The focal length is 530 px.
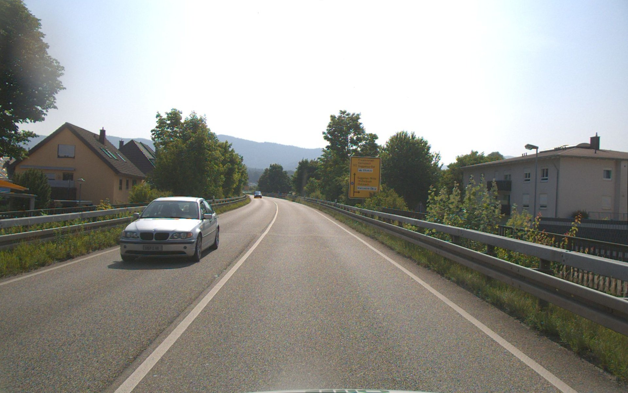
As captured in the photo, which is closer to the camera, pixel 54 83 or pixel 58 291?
pixel 58 291

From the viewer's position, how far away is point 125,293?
8192mm

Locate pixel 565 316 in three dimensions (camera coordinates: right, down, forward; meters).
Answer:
(2.85, 1.36, 6.12)

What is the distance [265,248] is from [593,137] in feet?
185

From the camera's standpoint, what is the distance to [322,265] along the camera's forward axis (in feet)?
37.9

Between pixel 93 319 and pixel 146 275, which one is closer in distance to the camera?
pixel 93 319

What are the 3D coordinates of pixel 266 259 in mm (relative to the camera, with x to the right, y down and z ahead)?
(-1261, 1501, 12619)

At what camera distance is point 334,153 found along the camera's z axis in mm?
59395

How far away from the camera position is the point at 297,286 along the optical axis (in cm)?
898

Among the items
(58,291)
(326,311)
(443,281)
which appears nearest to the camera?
(326,311)

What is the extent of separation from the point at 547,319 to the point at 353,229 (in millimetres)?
18439

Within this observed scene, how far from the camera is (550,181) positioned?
53.6 metres

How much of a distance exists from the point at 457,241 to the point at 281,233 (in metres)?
11.4

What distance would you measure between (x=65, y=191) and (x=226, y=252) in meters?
41.0

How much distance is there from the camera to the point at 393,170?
2728 inches

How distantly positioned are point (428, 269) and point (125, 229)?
10.2 meters

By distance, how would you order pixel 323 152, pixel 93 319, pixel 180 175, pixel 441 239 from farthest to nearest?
pixel 323 152, pixel 180 175, pixel 441 239, pixel 93 319

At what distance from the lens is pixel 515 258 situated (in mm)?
8537

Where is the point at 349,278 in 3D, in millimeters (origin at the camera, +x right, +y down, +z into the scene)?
(561, 1511, 9796)

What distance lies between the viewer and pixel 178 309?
23.2 ft

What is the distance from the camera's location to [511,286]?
7847 millimetres

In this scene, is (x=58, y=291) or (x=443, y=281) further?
(x=443, y=281)

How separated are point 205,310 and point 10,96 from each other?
62.3ft
